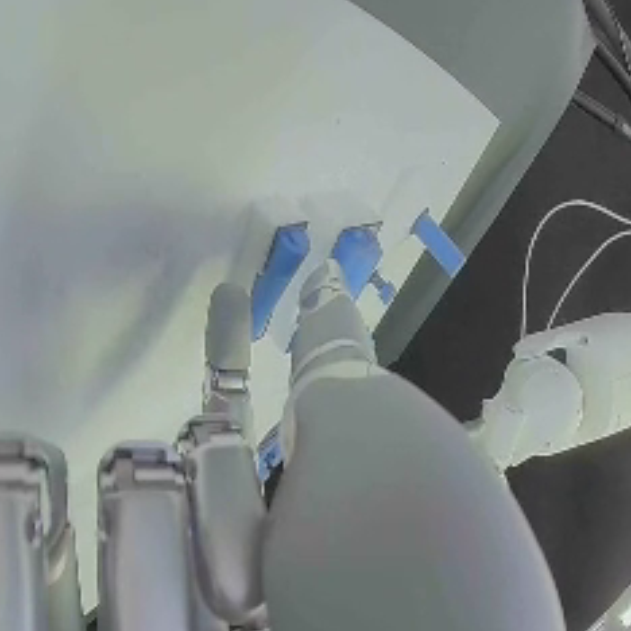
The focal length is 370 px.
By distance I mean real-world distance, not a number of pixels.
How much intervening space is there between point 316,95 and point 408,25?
0.053 meters

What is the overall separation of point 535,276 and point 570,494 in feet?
1.778

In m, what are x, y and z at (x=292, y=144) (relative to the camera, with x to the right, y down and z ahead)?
(-0.008, -0.050, 0.129)

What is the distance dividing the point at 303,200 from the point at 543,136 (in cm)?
59.6

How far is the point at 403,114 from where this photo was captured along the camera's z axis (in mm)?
173

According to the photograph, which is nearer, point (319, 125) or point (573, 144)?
point (319, 125)

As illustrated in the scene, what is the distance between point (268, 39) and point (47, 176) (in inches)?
2.53

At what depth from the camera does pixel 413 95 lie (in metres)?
0.170

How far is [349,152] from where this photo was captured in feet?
0.523

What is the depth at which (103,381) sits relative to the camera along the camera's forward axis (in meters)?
0.118

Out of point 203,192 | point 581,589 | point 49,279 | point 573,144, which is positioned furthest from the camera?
point 581,589

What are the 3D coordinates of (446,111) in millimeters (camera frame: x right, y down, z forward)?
(79, -101, 207)

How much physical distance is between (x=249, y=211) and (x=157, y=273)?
0.126 feet

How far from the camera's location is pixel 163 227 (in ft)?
0.344

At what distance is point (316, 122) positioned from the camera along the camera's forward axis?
0.131 m

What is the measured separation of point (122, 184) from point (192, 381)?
102mm

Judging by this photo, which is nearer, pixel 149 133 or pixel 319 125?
pixel 149 133

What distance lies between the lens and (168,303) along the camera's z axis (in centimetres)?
12.5

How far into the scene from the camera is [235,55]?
0.294ft

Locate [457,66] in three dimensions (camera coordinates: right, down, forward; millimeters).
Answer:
(79, -114, 185)

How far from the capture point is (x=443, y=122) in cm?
21.4

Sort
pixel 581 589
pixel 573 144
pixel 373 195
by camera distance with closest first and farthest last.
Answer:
pixel 373 195 < pixel 573 144 < pixel 581 589

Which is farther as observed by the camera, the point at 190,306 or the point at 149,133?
the point at 190,306
